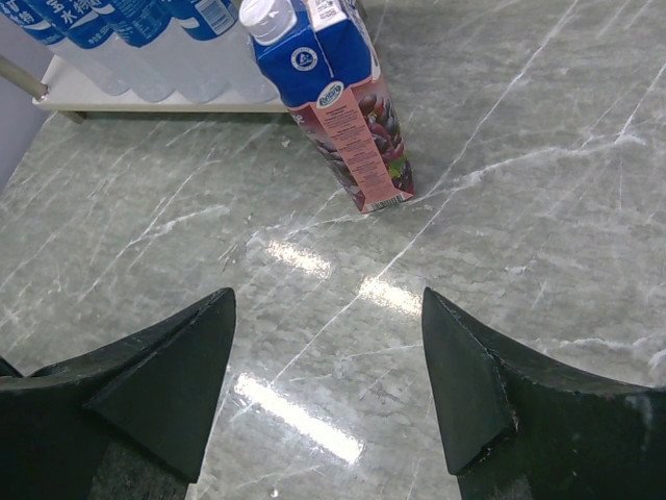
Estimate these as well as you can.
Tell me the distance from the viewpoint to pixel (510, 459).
Somewhere near 0.068 meters.
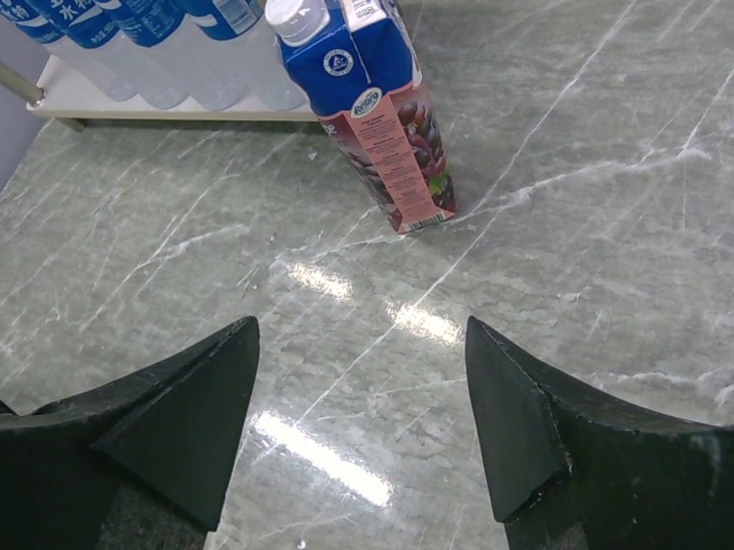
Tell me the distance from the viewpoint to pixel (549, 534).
Somewhere near 0.079 meters.
